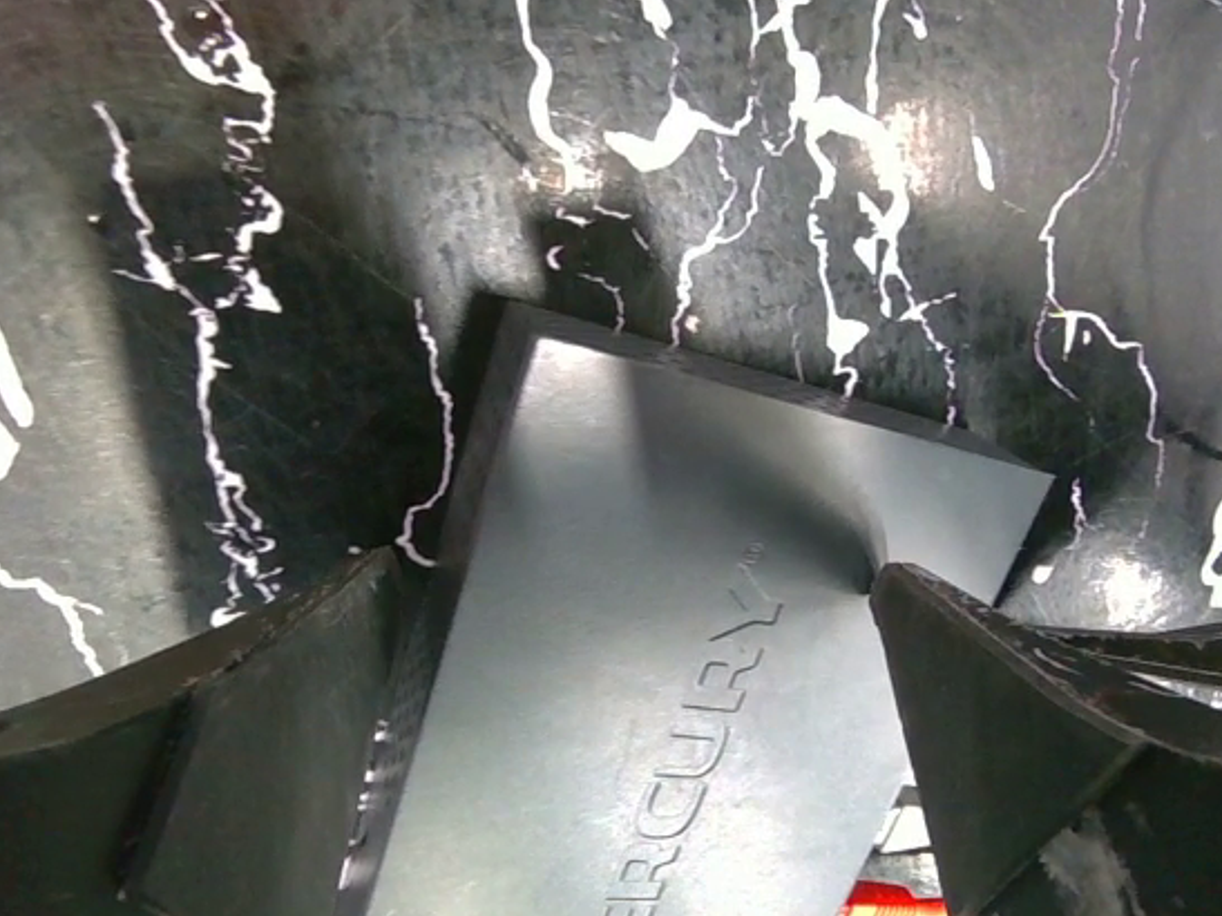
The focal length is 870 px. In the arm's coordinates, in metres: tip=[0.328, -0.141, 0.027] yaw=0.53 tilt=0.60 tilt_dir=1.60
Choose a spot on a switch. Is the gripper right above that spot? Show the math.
Switch: pixel (675, 662)
Where the gripper would land: (644, 581)
Offset right in the image ≈ 0.003 m
Offset up in the image ≈ -0.011 m
Image right, in the arm's axes = (cos(yaw), sin(yaw)) = (cos(0.53), sin(0.53)) = (0.863, 0.506)
Image up, in the arm's axes = (-sin(yaw), cos(yaw)) = (-0.506, 0.863)
Move = offset right × image right + offset up × image up = 0.003 × (0.863, 0.506) + (-0.011) × (-0.506, 0.863) = (0.008, -0.008) m
Goal = tip + move = (0.328, -0.141) + (0.008, -0.008) = (0.336, -0.149) m
Length of the move = √(0.008² + (-0.008)²) = 0.011 m
Lined up (within 0.02 m)? 0.011 < 0.02, so yes
